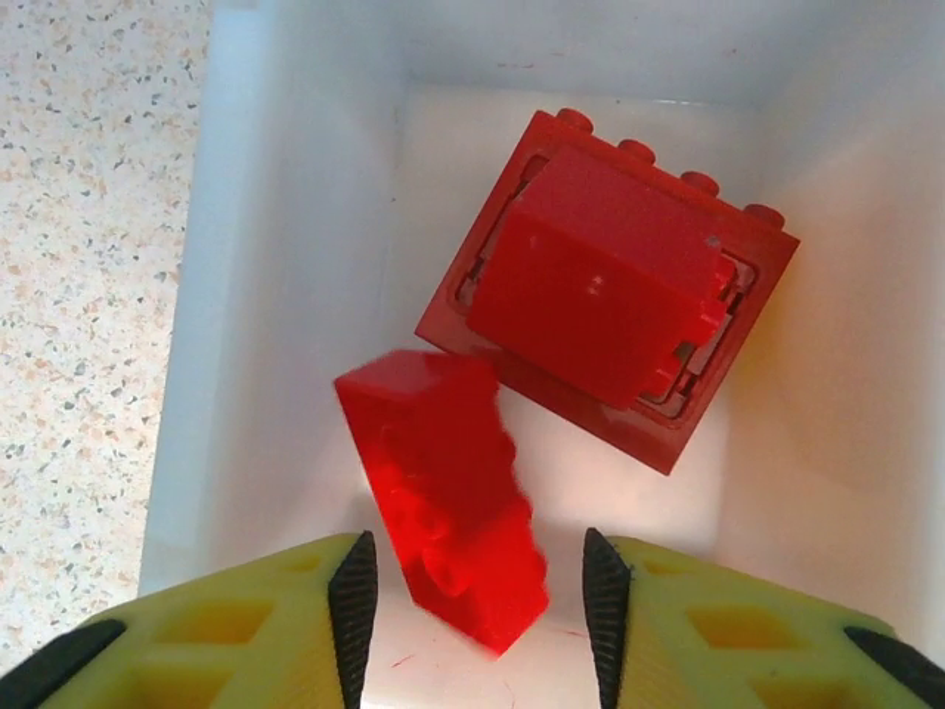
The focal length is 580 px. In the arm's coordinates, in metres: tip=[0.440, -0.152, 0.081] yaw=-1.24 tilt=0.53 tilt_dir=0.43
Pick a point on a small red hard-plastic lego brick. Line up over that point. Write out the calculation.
Small red hard-plastic lego brick: at (434, 443)
Where the gripper would land: (487, 530)
Offset right in the picture ≈ -0.010 m
Offset up in the picture ≈ 0.017 m
Picture right, in the arm's axes = (cos(yaw), sin(yaw)) = (cos(-1.24), sin(-1.24)) = (0.325, -0.946)
Picture up, in the arm's axes = (-sin(yaw), cos(yaw)) = (0.946, 0.325)
Move = offset right × picture right + offset up × picture up = -0.010 × (0.325, -0.946) + 0.017 × (0.946, 0.325) = (0.013, 0.015) m
Goal = tip + move = (0.440, -0.152) + (0.013, 0.015) = (0.453, -0.137) m
Distance to move = √(0.013² + 0.015²) = 0.01985 m
Lined up already (within 0.02 m)? 0.01985 < 0.02, so yes
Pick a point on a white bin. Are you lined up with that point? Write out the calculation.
White bin: at (365, 121)
Where the gripper would land: (487, 530)
Offset right in the picture ≈ -0.029 m
Offset up in the picture ≈ 0.089 m
Picture right, in the arm's axes = (cos(yaw), sin(yaw)) = (cos(-1.24), sin(-1.24)) = (0.325, -0.946)
Picture up, in the arm's axes = (-sin(yaw), cos(yaw)) = (0.946, 0.325)
Move = offset right × picture right + offset up × picture up = -0.029 × (0.325, -0.946) + 0.089 × (0.946, 0.325) = (0.075, 0.056) m
Goal = tip + move = (0.440, -0.152) + (0.075, 0.056) = (0.515, -0.096) m
Distance to move = √(0.075² + 0.056²) = 0.094 m
Lined up (within 0.02 m)? 0.094 ≥ 0.02, so no
